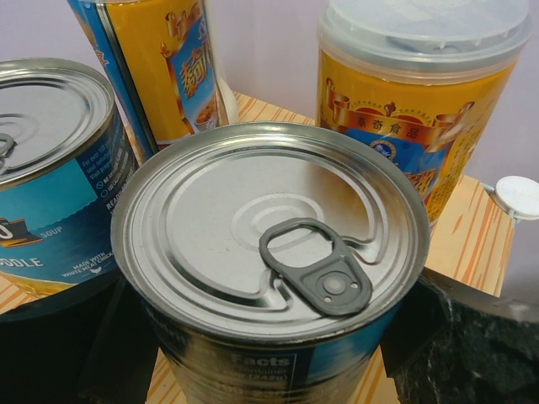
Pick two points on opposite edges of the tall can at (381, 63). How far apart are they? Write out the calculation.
Actual span ~ 6.2 cm
Edge pixels: (319, 33), (489, 116)
Span in pixels = sqrt((489 - 319)**2 + (116 - 33)**2) = 189 px
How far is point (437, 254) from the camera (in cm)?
20.6
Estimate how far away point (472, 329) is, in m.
0.068
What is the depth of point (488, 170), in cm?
34.3
